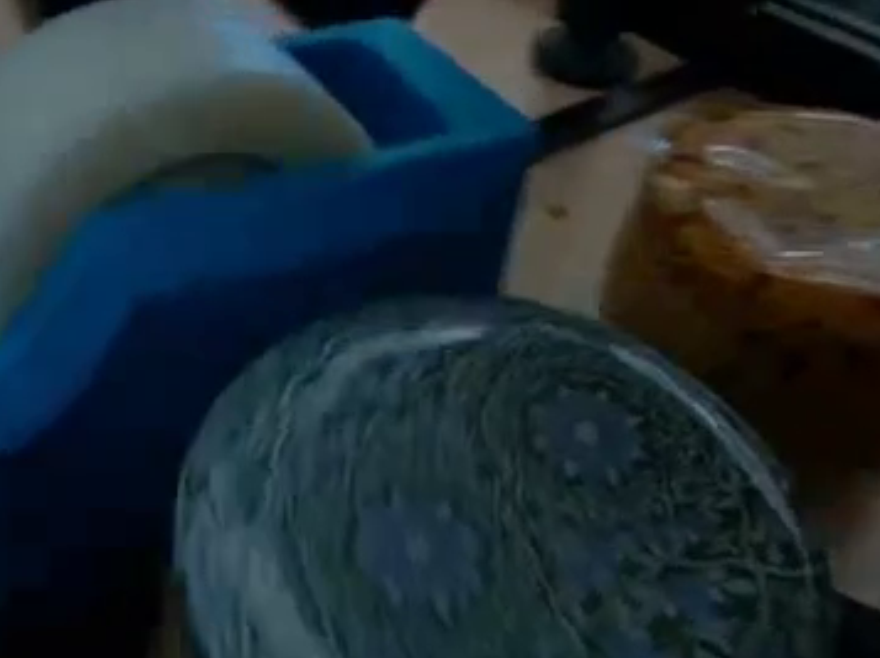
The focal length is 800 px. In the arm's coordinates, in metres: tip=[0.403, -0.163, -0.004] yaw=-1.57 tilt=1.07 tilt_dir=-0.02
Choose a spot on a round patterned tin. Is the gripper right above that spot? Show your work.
Round patterned tin: pixel (496, 575)
Where the gripper would land: (407, 578)
Error right in the image ≈ 0.001 m
Error up in the image ≈ -0.023 m
Image right, in the arm's axes = (cos(yaw), sin(yaw)) = (cos(-1.57), sin(-1.57)) = (0.001, -1.000)
Image up, in the arm's axes = (-sin(yaw), cos(yaw)) = (1.000, 0.001)
Move = error right * image right + error up * image up = 0.001 * (0.001, -1.000) + (-0.023) * (1.000, 0.001) = (-0.023, -0.001) m
New position = tip + move = (0.403, -0.163) + (-0.023, -0.001) = (0.380, -0.164) m
Distance to move = sqrt((-0.023)^2 + (-0.001)^2) = 0.023 m
Lined up (within 0.02 m)? 0.023 >= 0.02, so no
